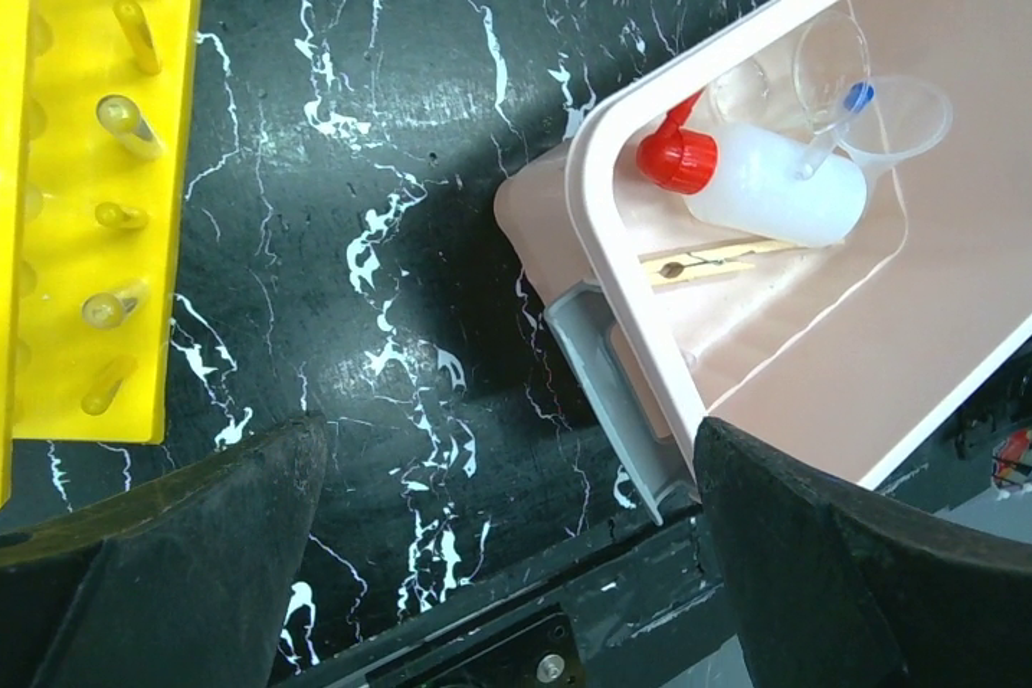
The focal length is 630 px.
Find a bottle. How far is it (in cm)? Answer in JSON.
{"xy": [729, 166], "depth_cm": 34.1}
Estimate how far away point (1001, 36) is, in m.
0.32
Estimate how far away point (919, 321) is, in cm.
35.7
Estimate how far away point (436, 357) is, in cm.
34.3
